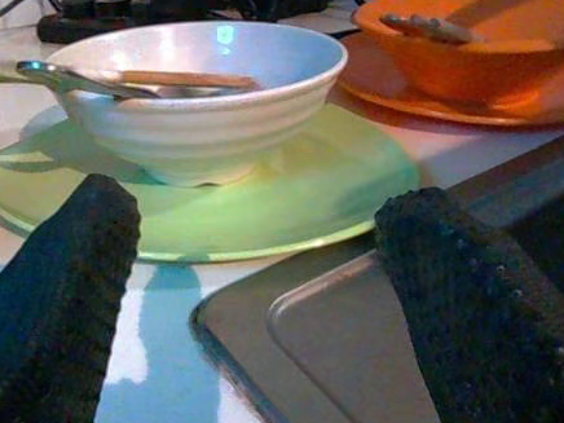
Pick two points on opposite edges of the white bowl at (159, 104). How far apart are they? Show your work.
Actual span ≈ 12.2 cm
Edges: (61, 104), (322, 104)
Span in pixels = 322 - 61 = 261 px
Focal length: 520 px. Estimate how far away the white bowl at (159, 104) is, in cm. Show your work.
Distance = focal length * actual span / span in pixels = 520 * 12.2 / 261 = 24.3 cm
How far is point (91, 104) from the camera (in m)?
0.225
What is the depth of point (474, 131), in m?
0.343
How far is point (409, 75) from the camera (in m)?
0.378
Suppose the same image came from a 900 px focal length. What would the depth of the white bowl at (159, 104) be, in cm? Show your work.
Distance = focal length * actual span / span in pixels = 900 * 12.2 / 261 = 42.1 cm
